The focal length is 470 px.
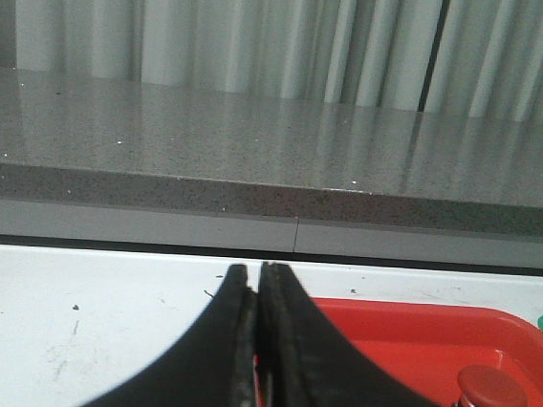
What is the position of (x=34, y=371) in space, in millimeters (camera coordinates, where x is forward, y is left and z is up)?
(352, 176, -125)

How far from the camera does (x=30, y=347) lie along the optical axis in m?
0.374

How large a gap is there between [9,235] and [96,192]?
115 millimetres

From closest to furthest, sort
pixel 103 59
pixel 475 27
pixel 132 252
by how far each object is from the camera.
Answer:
pixel 132 252, pixel 103 59, pixel 475 27

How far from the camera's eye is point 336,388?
6.8 cm

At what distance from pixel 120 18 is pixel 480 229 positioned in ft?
2.869

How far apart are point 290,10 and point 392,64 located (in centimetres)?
29.0

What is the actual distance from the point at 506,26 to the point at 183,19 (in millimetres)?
758

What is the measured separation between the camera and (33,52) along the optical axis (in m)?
1.043

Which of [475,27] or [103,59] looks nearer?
[103,59]

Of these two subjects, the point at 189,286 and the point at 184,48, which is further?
the point at 184,48

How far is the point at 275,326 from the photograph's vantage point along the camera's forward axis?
0.092 metres

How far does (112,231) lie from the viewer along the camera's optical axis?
533 millimetres

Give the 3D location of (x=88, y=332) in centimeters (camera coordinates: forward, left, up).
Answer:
(39.9, 15.5, -10.9)

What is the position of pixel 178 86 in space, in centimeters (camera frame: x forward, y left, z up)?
(111.4, 22.3, 28.1)

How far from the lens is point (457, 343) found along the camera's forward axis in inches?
17.31

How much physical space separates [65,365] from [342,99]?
96.8 cm

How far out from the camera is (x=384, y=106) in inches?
47.51

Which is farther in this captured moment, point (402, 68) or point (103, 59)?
point (402, 68)

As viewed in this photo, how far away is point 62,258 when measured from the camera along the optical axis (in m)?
0.505

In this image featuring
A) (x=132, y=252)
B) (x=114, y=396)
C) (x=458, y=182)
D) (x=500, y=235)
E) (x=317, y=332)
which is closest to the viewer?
(x=114, y=396)

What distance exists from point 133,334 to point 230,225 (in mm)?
179

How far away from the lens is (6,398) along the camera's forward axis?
32.4 cm
